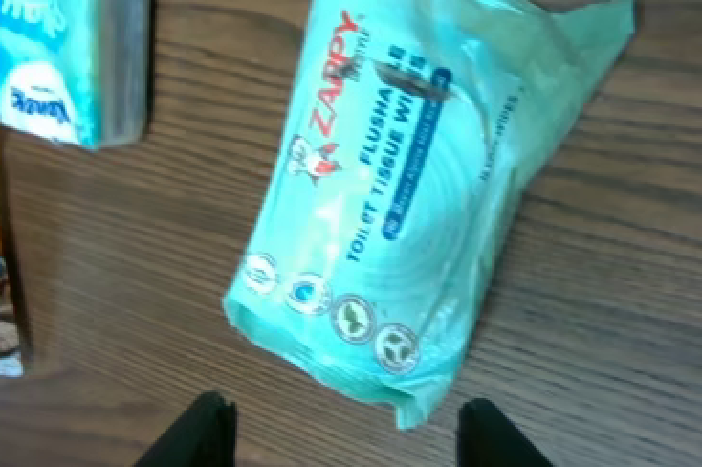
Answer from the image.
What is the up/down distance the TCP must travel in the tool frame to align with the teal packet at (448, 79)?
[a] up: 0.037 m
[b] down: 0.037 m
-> a
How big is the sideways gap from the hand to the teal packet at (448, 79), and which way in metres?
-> Right: 0.019 m.
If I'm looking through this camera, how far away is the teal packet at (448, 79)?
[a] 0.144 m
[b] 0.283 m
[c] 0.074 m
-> a
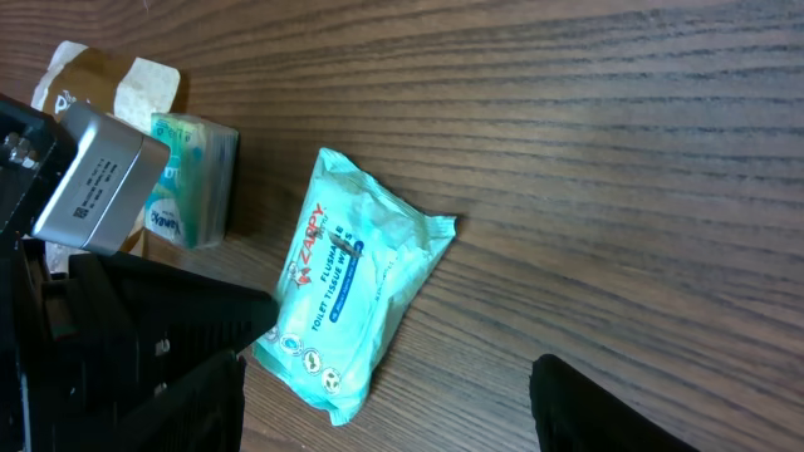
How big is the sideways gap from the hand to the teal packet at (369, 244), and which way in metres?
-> Left: 0.013 m.
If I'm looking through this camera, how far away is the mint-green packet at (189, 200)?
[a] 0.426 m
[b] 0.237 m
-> b
